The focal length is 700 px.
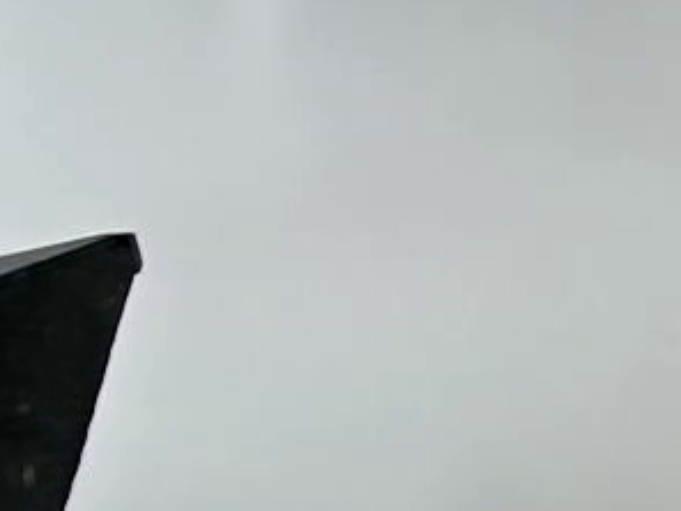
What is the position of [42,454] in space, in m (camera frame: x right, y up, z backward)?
(-0.032, -0.022, -0.086)

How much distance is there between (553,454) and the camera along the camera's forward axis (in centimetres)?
13.5

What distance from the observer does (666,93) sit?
0.287m

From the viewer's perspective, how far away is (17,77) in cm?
28.7

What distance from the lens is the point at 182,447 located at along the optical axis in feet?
0.460

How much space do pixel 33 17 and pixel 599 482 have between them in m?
0.327

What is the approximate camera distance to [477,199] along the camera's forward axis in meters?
0.215

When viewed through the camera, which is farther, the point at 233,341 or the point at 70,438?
the point at 233,341

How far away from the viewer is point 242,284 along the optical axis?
0.181 m

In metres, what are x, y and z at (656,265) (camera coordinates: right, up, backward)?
(0.088, -0.003, -0.186)

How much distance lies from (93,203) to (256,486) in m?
0.112

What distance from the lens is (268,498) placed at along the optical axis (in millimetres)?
130

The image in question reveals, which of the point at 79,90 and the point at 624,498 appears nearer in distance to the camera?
the point at 624,498

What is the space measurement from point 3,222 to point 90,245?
0.123m

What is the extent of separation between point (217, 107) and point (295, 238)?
93mm

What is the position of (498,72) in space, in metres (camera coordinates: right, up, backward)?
(0.071, 0.083, -0.304)

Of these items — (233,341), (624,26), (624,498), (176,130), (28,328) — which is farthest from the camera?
(624,26)

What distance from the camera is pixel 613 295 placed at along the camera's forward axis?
0.573 ft

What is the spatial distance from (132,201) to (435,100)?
126 millimetres

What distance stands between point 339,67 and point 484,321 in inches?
6.77

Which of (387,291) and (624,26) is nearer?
(387,291)

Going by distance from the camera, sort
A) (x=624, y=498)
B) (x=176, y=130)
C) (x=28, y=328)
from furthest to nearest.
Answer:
(x=176, y=130), (x=624, y=498), (x=28, y=328)

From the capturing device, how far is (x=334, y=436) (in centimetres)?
14.1
